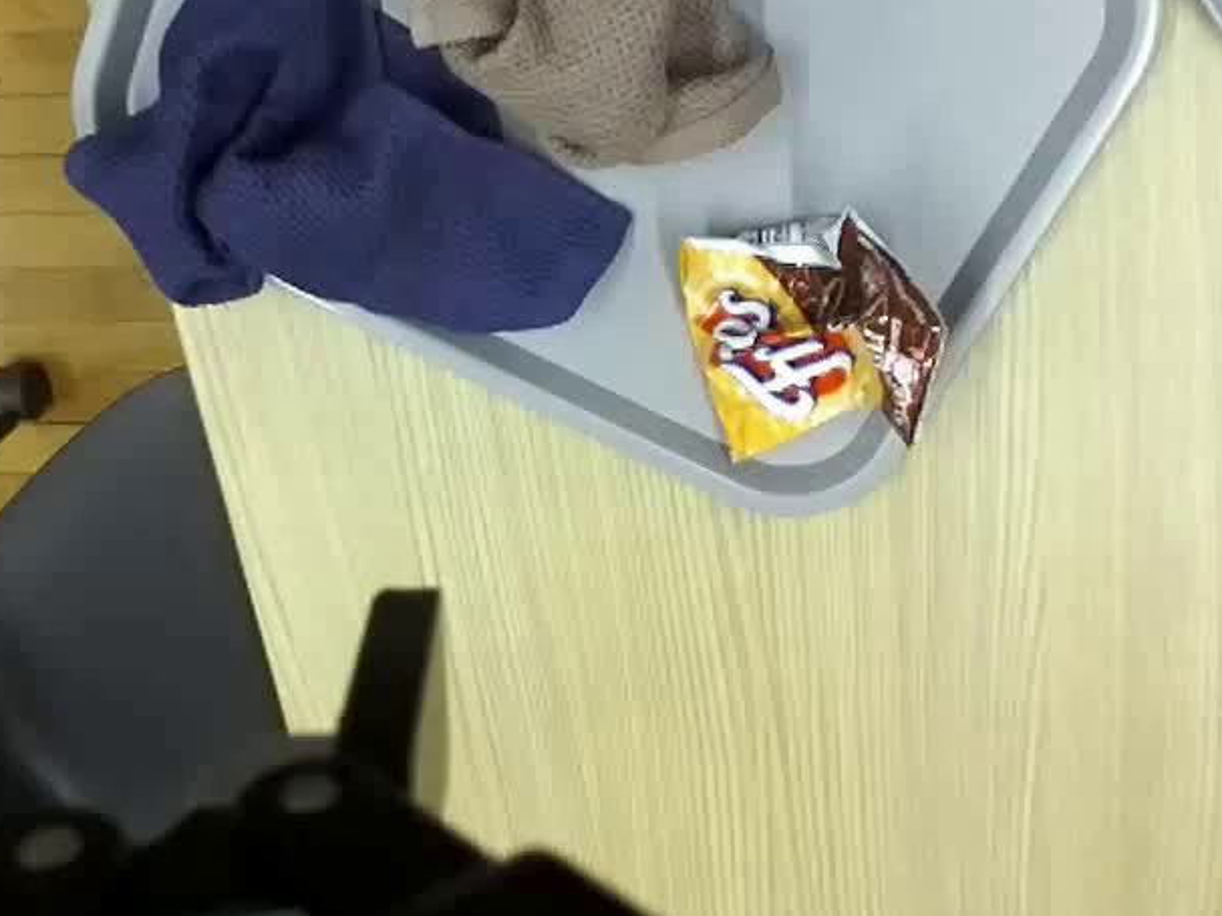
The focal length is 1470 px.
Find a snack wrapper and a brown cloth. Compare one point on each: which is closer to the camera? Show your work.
Snack wrapper: pixel (816, 327), depth ~ 64.8 cm
Brown cloth: pixel (574, 11), depth ~ 55.8 cm
Compare the depths: 55.8 < 64.8
Answer: brown cloth
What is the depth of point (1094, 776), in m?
0.772
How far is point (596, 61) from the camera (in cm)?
56.2
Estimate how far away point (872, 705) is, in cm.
77.0
